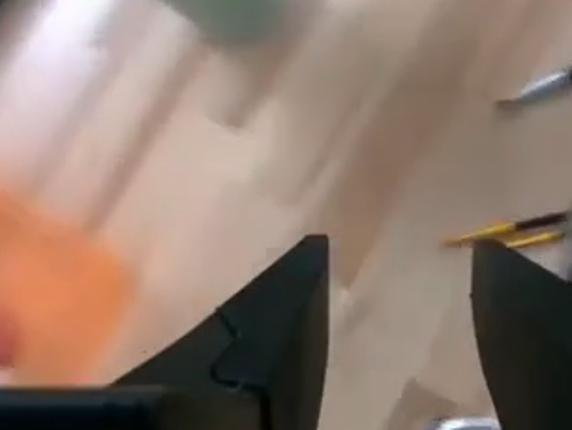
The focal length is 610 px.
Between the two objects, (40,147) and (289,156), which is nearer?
(289,156)

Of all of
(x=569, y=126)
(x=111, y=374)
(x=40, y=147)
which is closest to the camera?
(x=569, y=126)

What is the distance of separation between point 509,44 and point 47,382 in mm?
293

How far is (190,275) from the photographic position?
320 mm

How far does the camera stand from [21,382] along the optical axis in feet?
1.073

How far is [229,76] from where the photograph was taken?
0.339m

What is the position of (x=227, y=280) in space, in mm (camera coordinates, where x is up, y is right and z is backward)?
(-33, -28, -314)

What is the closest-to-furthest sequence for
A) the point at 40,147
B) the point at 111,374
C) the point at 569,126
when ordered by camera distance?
1. the point at 569,126
2. the point at 111,374
3. the point at 40,147

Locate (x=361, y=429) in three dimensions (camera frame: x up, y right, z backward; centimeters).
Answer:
(-9.8, 3.5, -28.4)

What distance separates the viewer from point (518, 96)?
0.296 m

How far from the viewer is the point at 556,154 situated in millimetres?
286

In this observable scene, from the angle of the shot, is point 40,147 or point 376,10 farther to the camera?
point 40,147

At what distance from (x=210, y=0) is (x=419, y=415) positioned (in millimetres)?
218

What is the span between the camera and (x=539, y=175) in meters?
0.286

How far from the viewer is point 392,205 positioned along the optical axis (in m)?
0.301

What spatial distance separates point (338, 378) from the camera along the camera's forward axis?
11.46 inches

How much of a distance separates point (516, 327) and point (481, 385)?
0.686ft

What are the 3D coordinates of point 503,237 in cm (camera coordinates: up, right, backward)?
(-1.1, 10.5, -28.4)

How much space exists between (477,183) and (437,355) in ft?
0.279

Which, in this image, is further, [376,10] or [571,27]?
[376,10]

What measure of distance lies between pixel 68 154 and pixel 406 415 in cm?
22.8

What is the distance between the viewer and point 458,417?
0.273 m

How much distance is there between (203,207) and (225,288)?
45mm
